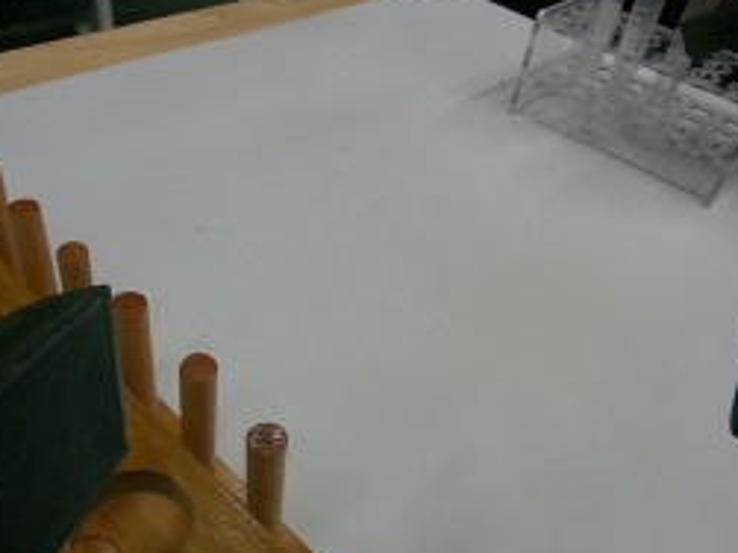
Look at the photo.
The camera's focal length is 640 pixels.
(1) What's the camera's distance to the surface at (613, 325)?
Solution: 31.4 cm.
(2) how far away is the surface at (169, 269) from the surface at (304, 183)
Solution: 10.2 cm.
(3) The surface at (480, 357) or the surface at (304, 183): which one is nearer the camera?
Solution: The surface at (480, 357).
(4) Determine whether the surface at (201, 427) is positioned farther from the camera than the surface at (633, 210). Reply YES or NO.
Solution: NO.
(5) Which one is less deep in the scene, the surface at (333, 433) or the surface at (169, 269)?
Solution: The surface at (333, 433).
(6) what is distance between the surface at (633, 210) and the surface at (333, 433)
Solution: 25.5 cm.
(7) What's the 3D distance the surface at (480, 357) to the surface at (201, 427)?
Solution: 14.5 cm.
